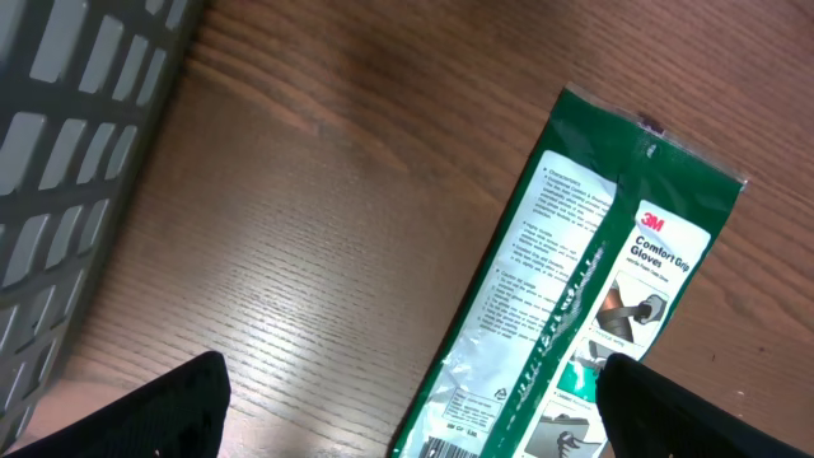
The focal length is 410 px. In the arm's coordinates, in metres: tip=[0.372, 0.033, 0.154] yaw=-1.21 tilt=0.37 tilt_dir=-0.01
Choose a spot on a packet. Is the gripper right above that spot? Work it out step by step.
Packet: pixel (620, 205)
Going straight down, the gripper lands at: (371, 255)
Offset right in the picture ≈ 0.154 m
Offset up in the picture ≈ 0.033 m
Picture right, in the arm's axes = (cos(yaw), sin(yaw)) = (cos(-1.21), sin(-1.21)) = (0.353, -0.936)
Picture up, in the arm's axes = (-sin(yaw), cos(yaw)) = (0.936, 0.353)
Move = offset right * picture right + offset up * picture up = 0.154 * (0.353, -0.936) + 0.033 * (0.936, 0.353) = (0.085, -0.132) m
Target = tip + move = (0.372, 0.033) + (0.085, -0.132) = (0.457, -0.099) m
Length of the move = sqrt(0.085^2 + (-0.132)^2) = 0.157 m
Lined up (within 0.02 m)? 0.157 >= 0.02, so no
